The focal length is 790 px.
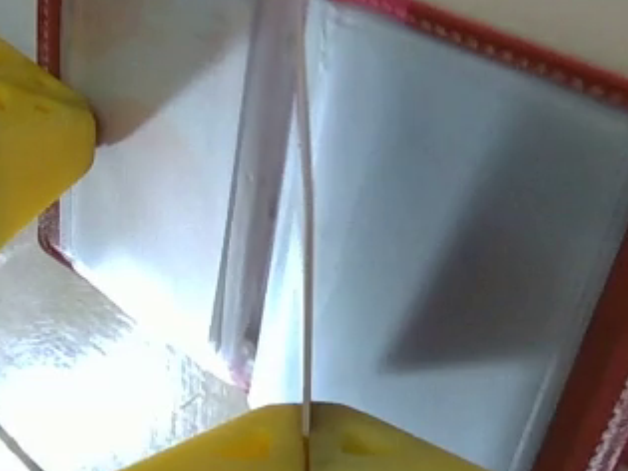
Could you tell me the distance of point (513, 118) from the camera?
118 millimetres

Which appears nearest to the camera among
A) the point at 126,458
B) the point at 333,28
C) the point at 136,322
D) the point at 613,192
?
the point at 613,192

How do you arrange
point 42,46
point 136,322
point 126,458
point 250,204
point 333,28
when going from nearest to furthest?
point 333,28 → point 250,204 → point 42,46 → point 136,322 → point 126,458

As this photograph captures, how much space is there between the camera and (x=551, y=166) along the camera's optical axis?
0.384ft

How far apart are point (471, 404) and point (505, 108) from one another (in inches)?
2.09

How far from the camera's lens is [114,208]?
19.3 centimetres

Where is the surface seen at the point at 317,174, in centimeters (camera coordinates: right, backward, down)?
(0.1, -14.6, -1.1)

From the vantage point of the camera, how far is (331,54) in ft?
0.44

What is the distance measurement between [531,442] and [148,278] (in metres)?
0.10

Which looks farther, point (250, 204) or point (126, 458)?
point (126, 458)

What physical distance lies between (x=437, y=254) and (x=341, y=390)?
40 millimetres

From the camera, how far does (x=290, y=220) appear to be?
0.16m

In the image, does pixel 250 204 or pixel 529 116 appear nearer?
pixel 529 116

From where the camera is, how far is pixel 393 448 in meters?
0.08

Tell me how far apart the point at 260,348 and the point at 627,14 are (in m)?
0.11

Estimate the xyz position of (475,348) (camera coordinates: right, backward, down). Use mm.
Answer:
(27, -136, 19)

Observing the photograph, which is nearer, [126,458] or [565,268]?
[565,268]

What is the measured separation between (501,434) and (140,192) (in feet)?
0.32

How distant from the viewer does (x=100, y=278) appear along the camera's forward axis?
0.21 metres

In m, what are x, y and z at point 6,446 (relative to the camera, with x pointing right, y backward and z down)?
(-0.117, -0.302, 0.080)

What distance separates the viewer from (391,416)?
153 millimetres

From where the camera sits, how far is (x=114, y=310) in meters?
0.22
